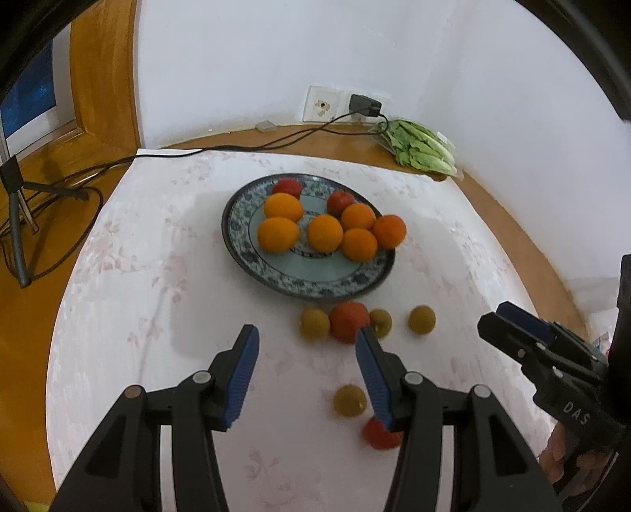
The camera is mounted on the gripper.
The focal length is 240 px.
Is the distance from the camera to point (293, 468) greater than the distance to the white floral cloth located at (138, 276)? True or false?
false
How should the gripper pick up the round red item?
Gently, without squeezing hard.
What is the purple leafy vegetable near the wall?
It's green, and looks like lettuce.
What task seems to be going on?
Sorting or moving fruit by gripper.
